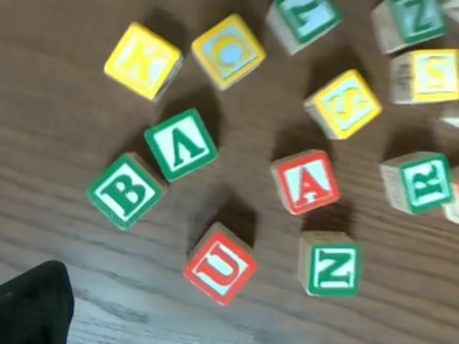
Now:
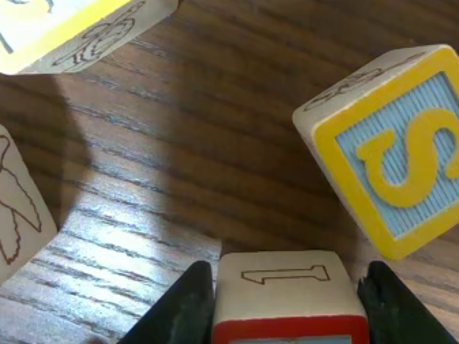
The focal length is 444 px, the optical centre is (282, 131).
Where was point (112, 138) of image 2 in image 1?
[236, 115]
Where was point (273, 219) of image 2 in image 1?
[298, 143]
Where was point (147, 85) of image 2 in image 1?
[248, 94]
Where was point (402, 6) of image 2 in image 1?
[339, 59]
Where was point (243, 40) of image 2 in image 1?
[282, 75]
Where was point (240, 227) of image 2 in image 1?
[286, 147]
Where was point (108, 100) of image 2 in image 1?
[234, 100]
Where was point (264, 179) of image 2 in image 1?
[294, 127]
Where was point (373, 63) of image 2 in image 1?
[331, 80]
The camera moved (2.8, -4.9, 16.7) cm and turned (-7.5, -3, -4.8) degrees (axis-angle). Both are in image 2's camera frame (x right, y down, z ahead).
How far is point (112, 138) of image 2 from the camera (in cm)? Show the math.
Match in image 1: (236, 115)
Lens distortion: small
Corrected for the turn = (236, 115) rotated by (7.5, 3, 4.8) degrees = (263, 54)
Parallax in x = 263 - 112 = 151 px
Pixels from centre = 263 - 282 = -19 px
Depth = (focal length · move right - pixels from centre · move ahead) / parallax = (444 · 2.8 - (-19) · 16.7) / 151 = (1243.2 - (-317.3)) / 151 = 1560.5 / 151 = 10.3 cm
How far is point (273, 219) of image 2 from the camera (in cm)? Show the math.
Match in image 1: (298, 143)
Lens distortion: small
Corrected for the turn = (298, 143) rotated by (7.5, 3, 4.8) degrees = (323, 87)
Parallax in y = 87 - 219 = -132 px
Pixels from centre = 87 - 131 = -44 px
Depth = (focal length · move down - pixels from centre · move ahead) / parallax = (444 · (-4.9) - (-44) · 16.7) / (-132) = (-2175.6 - (-734.8)) / (-132) = -1440.8 / (-132) = 10.9 cm
